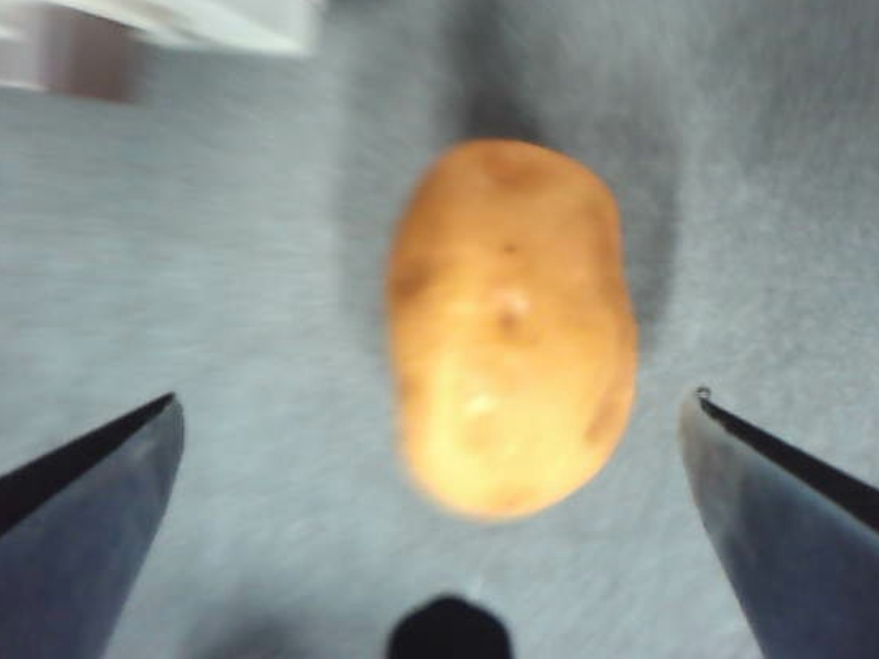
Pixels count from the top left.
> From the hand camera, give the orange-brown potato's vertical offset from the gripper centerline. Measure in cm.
Approximately 0.7 centimetres up.
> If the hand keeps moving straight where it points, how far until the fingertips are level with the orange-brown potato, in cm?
About 2.3 centimetres along the axis.
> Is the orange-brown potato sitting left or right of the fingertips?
For the orange-brown potato, it's right.
